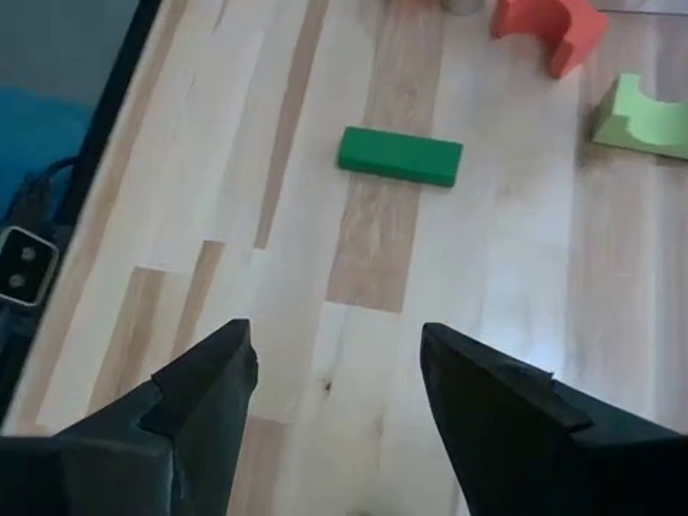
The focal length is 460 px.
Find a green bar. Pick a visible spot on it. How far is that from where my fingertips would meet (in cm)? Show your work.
Where the fingertips would meet: at (340, 340), depth ≈ 10.9 cm
Green bar: at (399, 155), depth ≈ 28.6 cm
Forward = object depth - fingertip depth = 28.6 - 10.9 = 17.7 cm
Right of the fingertips ≈ 5.4 cm
Down from the fingertips ≈ -8.4 cm
Total distance = √(forward² + right² + down²) = √(17.7² + 5.4² + (-8.4)²) = 20.3 cm
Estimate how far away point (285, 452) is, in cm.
25.6
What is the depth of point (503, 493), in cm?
7.4
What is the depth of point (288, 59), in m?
0.342
